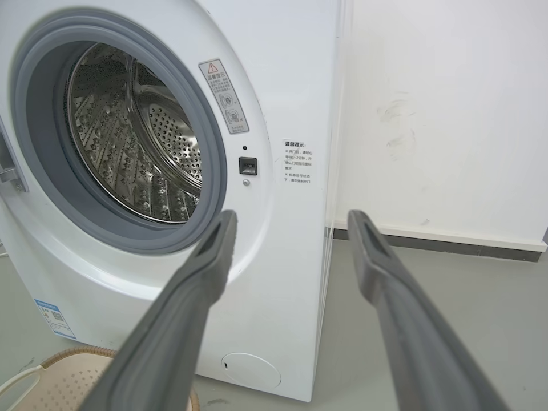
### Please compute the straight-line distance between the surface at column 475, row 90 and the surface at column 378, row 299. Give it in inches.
approx. 33.7 inches

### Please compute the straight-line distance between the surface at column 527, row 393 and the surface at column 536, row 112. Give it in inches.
approx. 26.1 inches

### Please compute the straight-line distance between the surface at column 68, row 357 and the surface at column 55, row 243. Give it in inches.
approx. 7.9 inches

